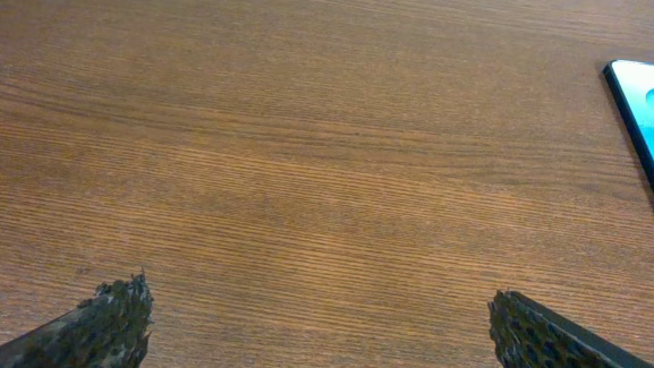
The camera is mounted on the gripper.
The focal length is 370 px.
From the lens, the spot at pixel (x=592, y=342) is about 6.9 centimeters away.
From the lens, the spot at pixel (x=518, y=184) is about 23.1 centimeters away.
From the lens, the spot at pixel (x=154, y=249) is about 19.2 centimeters away.
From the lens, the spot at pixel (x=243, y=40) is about 28.8 centimeters away.
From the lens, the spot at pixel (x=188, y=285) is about 18.4 centimeters away.
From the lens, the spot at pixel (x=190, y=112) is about 24.4 centimeters away.
